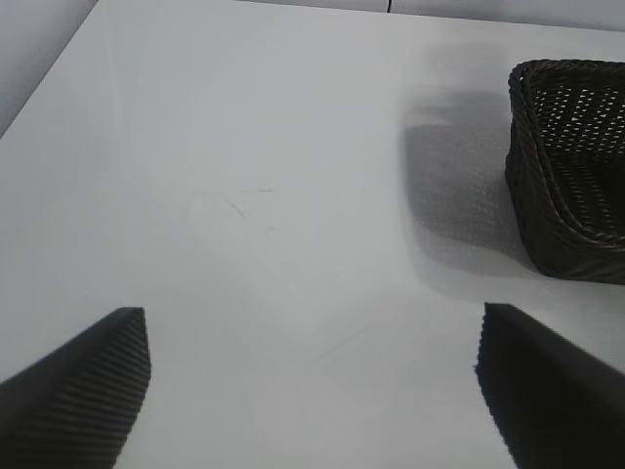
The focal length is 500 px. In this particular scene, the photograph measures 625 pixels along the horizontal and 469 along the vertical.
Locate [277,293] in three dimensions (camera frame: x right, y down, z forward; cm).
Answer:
(-3.1, 5.5, 38.8)

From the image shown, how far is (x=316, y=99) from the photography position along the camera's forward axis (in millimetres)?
535

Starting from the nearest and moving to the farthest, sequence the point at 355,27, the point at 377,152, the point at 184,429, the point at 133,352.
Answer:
the point at 133,352 → the point at 184,429 → the point at 377,152 → the point at 355,27

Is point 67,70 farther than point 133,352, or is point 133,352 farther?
point 67,70

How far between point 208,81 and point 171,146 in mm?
102

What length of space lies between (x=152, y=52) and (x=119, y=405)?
534 millimetres

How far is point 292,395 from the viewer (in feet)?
1.11

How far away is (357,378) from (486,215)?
196 millimetres

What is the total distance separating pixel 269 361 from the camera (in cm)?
35.3

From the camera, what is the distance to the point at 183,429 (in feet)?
1.05

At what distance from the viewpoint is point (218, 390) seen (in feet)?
1.11

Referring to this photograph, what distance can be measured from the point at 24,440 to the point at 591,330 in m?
0.40

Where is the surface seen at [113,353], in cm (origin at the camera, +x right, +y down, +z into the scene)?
(-4.1, 2.6, 10.2)

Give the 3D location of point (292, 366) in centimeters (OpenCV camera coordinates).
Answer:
(-1.8, 10.1, 35.2)

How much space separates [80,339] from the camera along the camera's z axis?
0.326 feet

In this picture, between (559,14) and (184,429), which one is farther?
(559,14)

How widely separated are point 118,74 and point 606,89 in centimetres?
47.6

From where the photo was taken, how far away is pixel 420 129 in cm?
51.6

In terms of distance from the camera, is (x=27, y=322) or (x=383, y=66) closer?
(x=27, y=322)

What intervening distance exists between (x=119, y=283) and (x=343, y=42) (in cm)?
38.3

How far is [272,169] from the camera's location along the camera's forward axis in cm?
47.0

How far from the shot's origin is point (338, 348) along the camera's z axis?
0.36 meters

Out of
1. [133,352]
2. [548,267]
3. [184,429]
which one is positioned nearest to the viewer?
[133,352]
